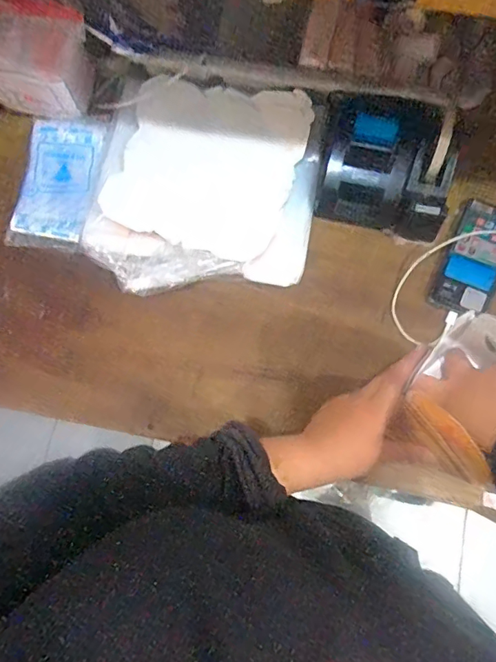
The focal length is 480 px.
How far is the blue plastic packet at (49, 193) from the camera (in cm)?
71.4
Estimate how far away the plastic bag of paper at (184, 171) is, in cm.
68.4
